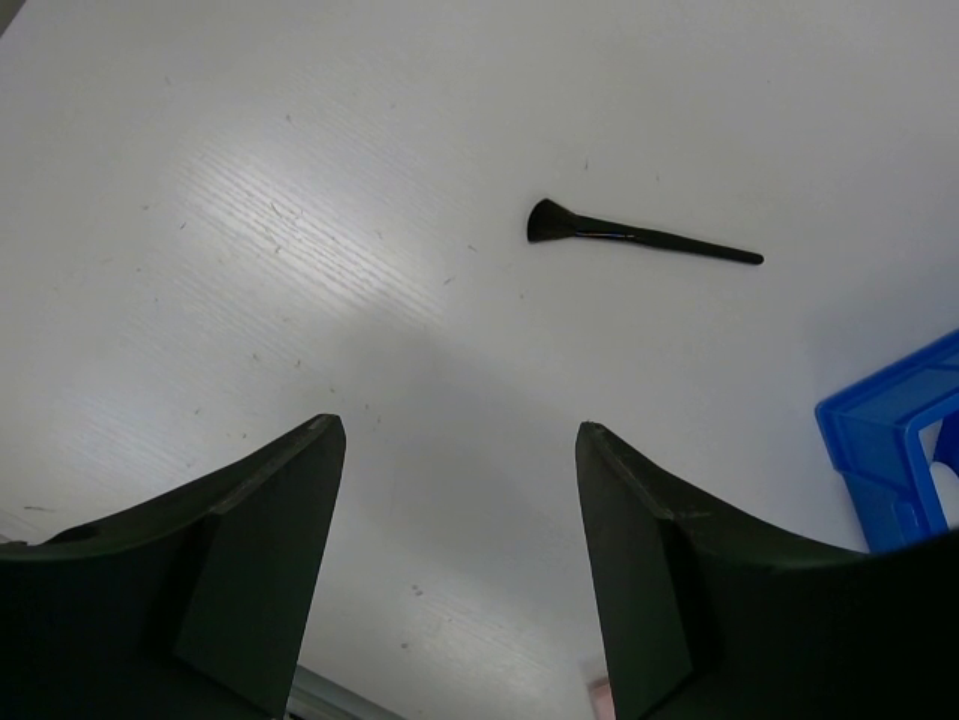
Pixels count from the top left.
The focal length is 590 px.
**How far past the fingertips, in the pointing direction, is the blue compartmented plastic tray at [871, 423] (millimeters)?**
135 mm

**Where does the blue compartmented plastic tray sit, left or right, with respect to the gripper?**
Right

